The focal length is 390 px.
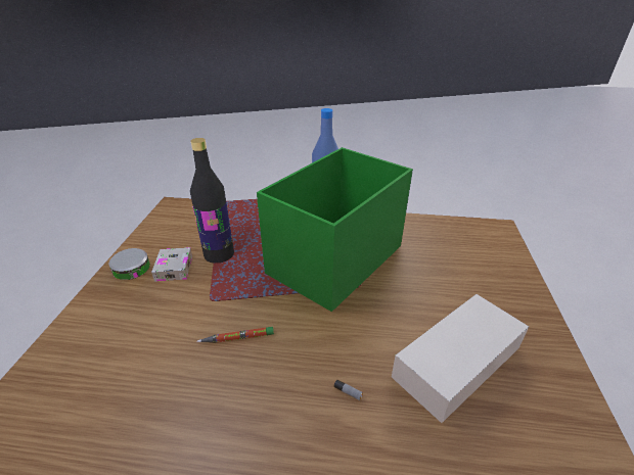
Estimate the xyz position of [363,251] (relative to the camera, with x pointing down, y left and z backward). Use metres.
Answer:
(0.031, -0.101, -0.845)

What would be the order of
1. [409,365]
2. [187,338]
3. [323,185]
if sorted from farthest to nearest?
[323,185] → [187,338] → [409,365]

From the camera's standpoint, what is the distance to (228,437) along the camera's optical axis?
24.22 inches

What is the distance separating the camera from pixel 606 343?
1.59 meters

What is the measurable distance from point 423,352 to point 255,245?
1.716 ft

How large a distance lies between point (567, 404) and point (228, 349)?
23.82 inches

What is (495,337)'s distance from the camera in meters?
0.70

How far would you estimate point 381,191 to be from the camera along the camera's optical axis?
0.81 metres

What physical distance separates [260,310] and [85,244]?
173.6cm

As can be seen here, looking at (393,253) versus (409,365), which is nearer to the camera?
(409,365)

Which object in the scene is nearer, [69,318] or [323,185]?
[69,318]

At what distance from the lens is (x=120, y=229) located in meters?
2.26

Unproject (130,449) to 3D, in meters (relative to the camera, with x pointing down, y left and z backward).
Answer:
(0.327, 0.287, -0.600)

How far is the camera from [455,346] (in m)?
0.68

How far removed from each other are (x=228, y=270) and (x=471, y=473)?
24.95 inches

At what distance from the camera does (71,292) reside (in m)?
1.83

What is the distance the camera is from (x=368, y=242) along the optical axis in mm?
848

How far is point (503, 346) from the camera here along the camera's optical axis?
2.235ft

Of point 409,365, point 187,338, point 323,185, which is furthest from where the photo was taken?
point 323,185

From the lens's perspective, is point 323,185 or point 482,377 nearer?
point 482,377

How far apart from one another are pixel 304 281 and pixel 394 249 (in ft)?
0.90

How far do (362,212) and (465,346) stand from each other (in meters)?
0.31

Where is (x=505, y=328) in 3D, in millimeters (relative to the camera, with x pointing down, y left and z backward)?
(167, -345, -715)
